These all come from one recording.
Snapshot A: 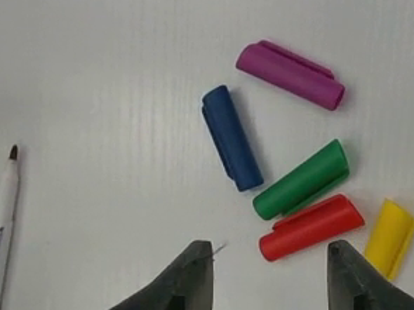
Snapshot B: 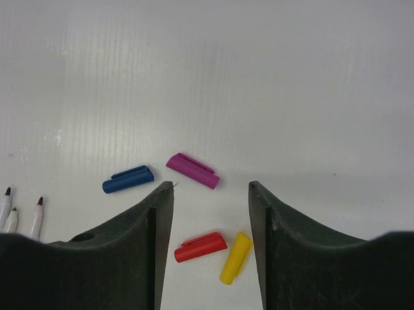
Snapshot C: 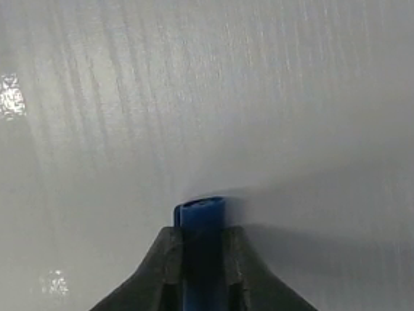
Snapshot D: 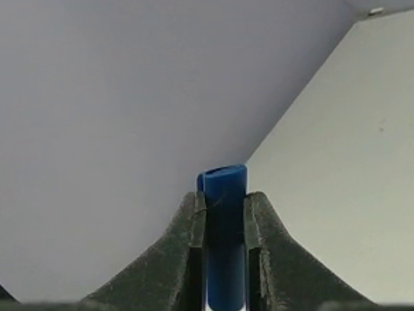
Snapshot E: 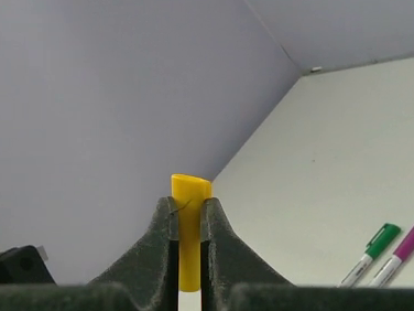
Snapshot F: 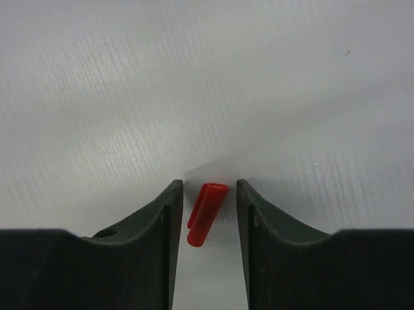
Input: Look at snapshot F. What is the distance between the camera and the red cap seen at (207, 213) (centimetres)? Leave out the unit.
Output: 14.8
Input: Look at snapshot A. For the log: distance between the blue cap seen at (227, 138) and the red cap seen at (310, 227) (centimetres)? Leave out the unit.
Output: 4.8
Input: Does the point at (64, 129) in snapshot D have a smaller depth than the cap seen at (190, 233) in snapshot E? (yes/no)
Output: no
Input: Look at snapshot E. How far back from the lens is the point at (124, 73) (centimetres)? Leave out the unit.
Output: 77.5
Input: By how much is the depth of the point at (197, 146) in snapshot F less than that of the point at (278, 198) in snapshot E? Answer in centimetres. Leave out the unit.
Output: 47.8
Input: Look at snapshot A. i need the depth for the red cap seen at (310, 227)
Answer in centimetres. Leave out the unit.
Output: 20.6
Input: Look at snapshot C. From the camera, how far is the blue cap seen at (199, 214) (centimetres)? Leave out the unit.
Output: 14.5
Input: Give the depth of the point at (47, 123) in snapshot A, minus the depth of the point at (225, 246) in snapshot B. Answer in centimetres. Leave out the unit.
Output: 5.8
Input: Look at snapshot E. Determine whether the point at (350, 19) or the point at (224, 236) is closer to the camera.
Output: point at (224, 236)
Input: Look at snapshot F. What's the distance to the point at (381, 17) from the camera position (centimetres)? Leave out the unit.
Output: 12.5
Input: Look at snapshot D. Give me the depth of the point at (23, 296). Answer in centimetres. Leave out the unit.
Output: 72.2
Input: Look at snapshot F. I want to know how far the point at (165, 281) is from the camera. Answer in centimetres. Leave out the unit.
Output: 9.2
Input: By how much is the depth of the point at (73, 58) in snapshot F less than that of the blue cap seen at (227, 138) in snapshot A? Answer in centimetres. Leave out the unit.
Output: 7.1
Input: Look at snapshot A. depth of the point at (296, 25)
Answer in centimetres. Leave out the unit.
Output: 21.4
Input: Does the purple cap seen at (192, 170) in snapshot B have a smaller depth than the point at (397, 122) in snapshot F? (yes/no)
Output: no
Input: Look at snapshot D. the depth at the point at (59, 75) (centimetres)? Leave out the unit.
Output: 72.0
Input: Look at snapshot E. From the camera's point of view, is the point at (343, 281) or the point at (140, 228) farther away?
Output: point at (140, 228)
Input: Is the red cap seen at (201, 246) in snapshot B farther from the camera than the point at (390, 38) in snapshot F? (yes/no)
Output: yes
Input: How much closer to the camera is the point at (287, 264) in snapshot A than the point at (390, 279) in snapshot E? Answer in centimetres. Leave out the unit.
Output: 18.0
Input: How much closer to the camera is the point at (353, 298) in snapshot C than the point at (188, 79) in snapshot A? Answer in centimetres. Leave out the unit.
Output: 8.7
